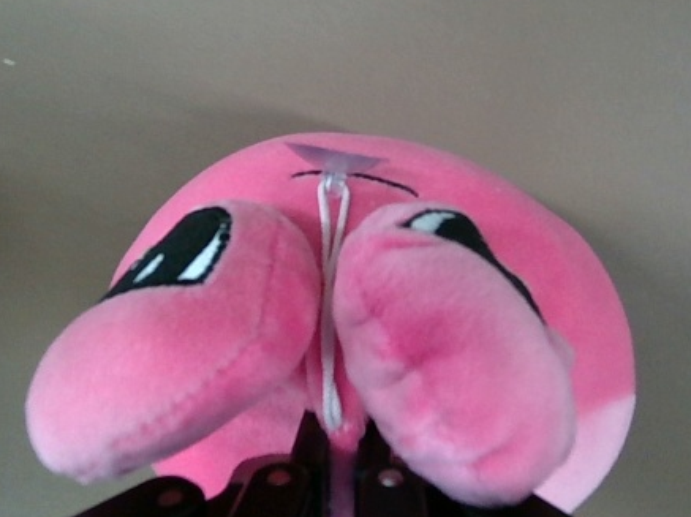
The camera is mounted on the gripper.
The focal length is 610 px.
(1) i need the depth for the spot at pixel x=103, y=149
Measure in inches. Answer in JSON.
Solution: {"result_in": 11.5}
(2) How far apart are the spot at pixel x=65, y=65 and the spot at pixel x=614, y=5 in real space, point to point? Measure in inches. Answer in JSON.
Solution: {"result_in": 9.7}
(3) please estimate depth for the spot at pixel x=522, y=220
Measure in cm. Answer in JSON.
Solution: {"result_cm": 16.9}
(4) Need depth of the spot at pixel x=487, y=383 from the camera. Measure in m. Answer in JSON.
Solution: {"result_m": 0.101}
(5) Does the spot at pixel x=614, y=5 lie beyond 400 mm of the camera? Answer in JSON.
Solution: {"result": false}
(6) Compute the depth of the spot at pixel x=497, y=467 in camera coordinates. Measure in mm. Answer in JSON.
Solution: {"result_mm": 99}
